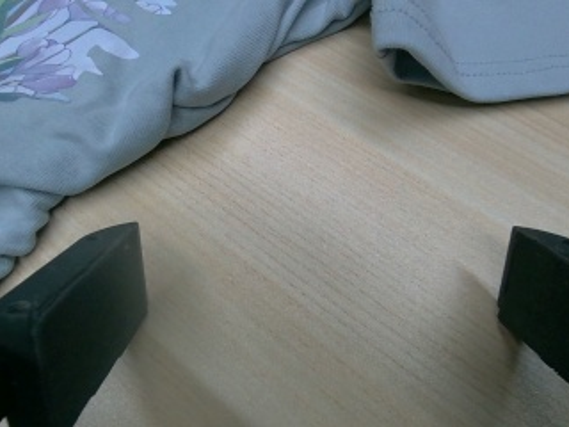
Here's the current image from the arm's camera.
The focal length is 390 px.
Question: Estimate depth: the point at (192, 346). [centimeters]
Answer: The point at (192, 346) sits about 9.4 centimetres away.

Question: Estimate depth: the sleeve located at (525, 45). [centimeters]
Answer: The sleeve located at (525, 45) sits about 14.1 centimetres away.

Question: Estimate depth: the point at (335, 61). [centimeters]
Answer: The point at (335, 61) sits about 13.9 centimetres away.

